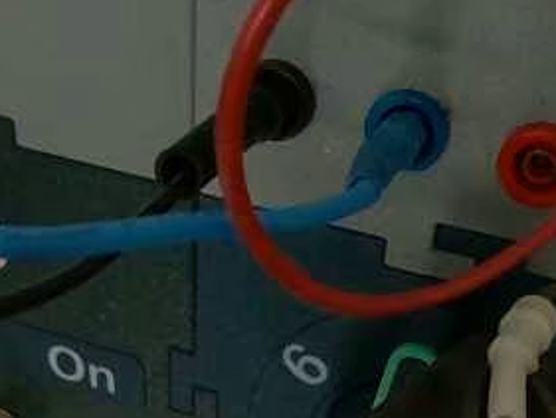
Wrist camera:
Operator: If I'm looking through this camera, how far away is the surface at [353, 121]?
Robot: It's about 14.0 cm away.
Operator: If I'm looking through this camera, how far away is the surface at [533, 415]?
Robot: It's about 10.5 cm away.
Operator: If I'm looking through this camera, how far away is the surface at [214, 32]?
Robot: It's about 14.3 cm away.
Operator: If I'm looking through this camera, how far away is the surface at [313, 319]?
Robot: It's about 16.1 cm away.
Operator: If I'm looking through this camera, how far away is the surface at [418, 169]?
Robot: It's about 13.5 cm away.
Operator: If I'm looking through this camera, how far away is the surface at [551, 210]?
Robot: It's about 13.2 cm away.
